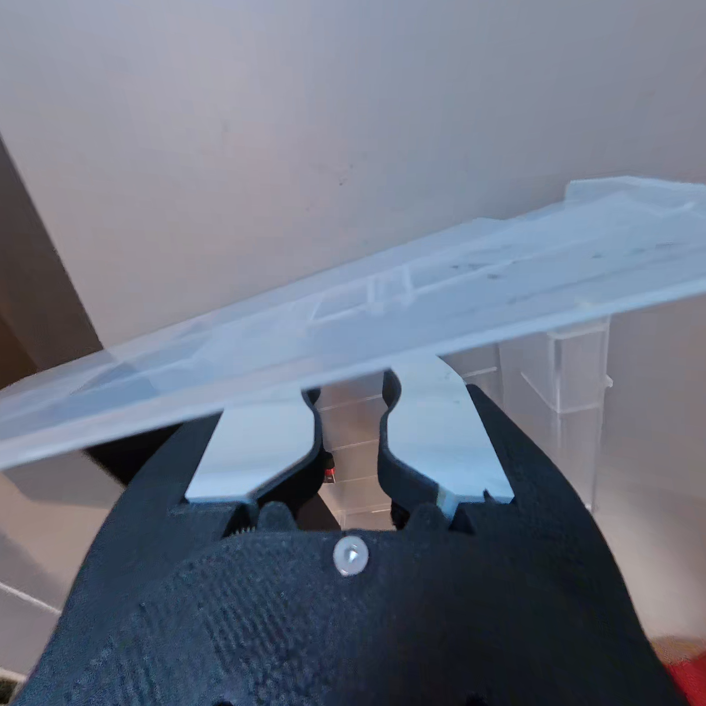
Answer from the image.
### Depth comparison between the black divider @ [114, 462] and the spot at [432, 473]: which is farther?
the black divider @ [114, 462]

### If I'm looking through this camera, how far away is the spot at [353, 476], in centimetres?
20.9 cm

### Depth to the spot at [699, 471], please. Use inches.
7.3 in

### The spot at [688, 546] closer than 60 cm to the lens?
yep

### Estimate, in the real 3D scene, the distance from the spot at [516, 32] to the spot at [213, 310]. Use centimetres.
15.3 cm

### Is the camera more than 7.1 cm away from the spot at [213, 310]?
yep

